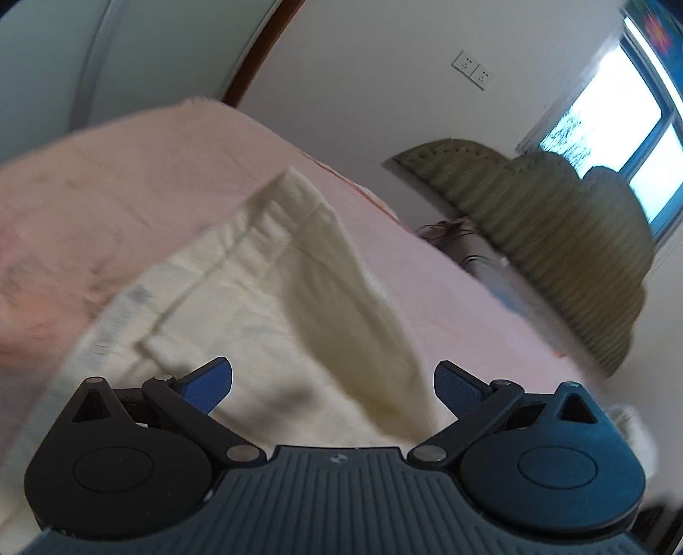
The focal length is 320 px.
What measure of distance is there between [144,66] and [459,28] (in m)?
1.176

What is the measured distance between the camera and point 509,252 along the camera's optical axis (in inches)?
54.08

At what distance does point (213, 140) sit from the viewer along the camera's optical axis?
0.395 meters

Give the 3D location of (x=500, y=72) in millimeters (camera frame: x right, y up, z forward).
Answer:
(683, 908, 993)

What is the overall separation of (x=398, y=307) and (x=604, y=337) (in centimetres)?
196.7

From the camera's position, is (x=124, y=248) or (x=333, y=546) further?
(x=124, y=248)

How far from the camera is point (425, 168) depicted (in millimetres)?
1272

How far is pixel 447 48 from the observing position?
0.986 metres

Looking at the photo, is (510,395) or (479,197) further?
(479,197)

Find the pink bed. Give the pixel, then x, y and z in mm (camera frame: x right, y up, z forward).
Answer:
[98,188], at (-219, 91, 221)

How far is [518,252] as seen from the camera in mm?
1363

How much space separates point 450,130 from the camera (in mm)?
1184

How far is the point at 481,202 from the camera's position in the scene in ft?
4.229

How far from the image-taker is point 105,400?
71 mm

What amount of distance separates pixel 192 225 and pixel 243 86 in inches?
49.61

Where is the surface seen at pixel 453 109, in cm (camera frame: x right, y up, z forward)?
(48.5, 75.0, 112.9)

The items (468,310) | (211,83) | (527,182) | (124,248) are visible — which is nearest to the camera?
(124,248)

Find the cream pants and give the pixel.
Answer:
(265,324)

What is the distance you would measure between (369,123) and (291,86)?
38.6 centimetres
